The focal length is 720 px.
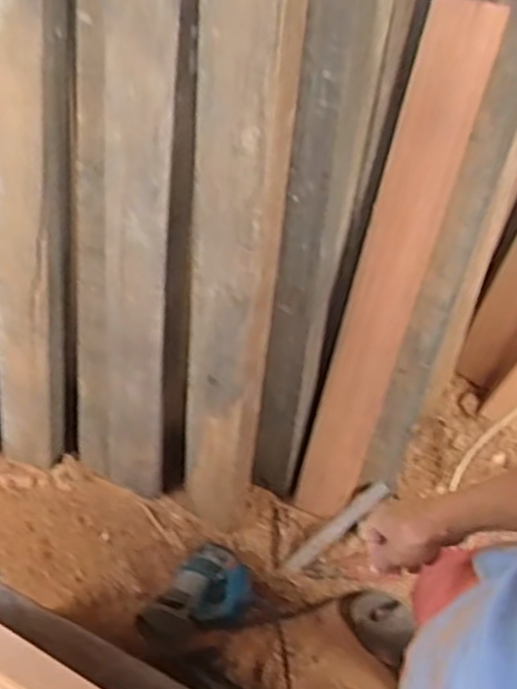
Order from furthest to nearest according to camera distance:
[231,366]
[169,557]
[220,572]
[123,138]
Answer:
1. [169,557]
2. [220,572]
3. [231,366]
4. [123,138]

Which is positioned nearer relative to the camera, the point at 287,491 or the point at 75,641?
the point at 75,641

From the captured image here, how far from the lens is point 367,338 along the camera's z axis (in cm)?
132.7

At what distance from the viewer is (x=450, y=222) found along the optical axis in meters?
1.218

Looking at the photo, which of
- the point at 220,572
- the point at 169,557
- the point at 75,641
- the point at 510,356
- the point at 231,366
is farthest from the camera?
the point at 510,356

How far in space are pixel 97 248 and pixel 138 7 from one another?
0.450m

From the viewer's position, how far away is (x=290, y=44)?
89.0 centimetres

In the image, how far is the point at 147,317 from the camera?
1.226m

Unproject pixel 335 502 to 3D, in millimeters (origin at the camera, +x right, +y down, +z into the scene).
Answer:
(160, 331, 1491)

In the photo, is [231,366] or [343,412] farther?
[343,412]

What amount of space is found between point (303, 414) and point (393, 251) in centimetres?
34.7

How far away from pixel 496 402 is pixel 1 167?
1.135 metres

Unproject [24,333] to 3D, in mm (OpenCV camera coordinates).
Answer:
(-446, -21, 1356)

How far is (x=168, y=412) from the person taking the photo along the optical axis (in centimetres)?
133.6

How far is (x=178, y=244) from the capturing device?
3.814ft

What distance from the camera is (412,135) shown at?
1172mm

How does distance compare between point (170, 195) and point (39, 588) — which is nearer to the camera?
point (170, 195)

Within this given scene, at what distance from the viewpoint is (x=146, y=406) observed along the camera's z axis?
1.352m

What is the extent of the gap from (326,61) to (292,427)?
0.685 metres

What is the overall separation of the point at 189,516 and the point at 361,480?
0.367 m

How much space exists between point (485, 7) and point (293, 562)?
1.032 m

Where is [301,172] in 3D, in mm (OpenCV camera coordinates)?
(63, -249, 1055)

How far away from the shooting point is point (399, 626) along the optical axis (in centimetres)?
136.8
